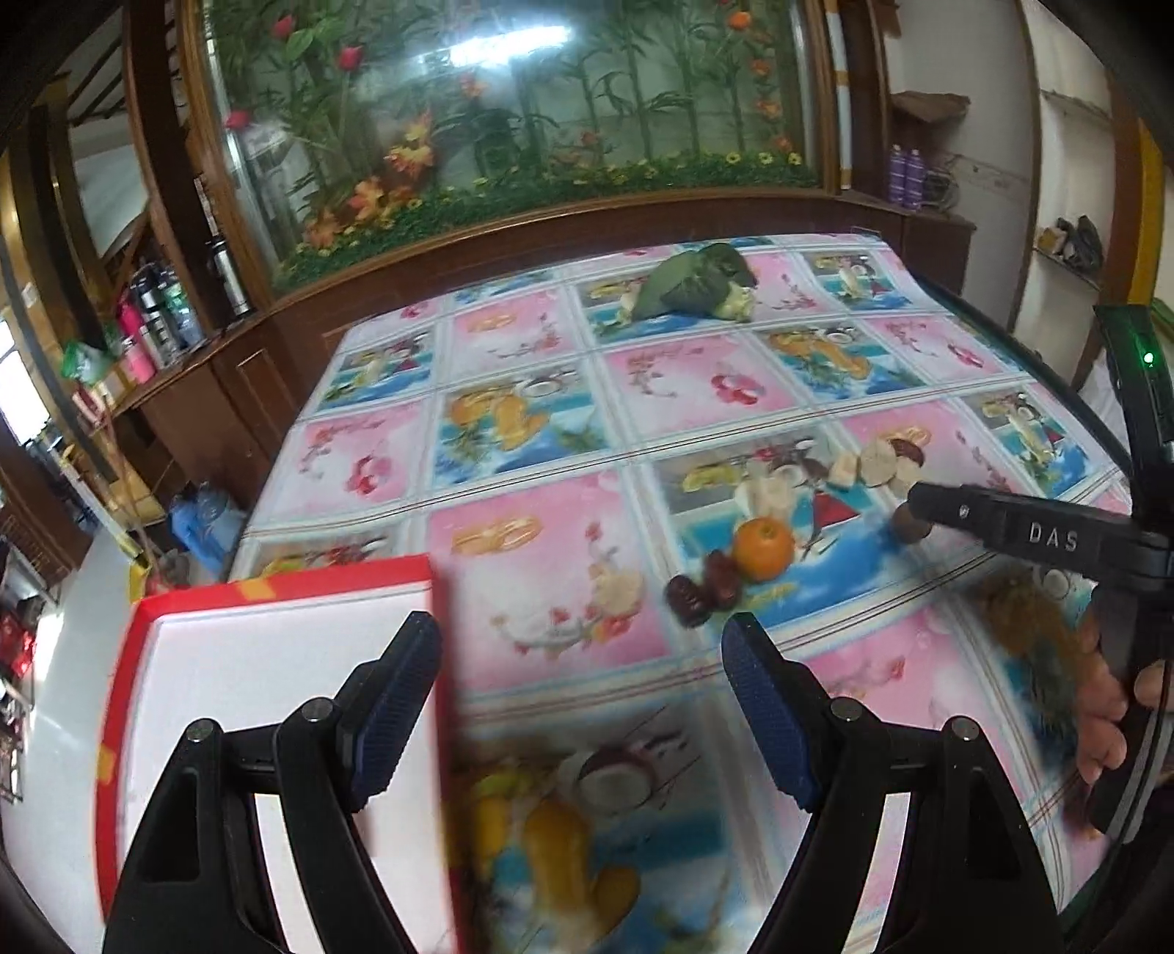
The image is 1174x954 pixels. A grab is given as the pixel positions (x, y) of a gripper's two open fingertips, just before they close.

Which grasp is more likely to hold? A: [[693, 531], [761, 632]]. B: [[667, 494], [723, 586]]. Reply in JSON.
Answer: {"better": "A", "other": "finger_hits_object"}

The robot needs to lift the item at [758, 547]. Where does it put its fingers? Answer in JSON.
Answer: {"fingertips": [[704, 540], [758, 613]]}

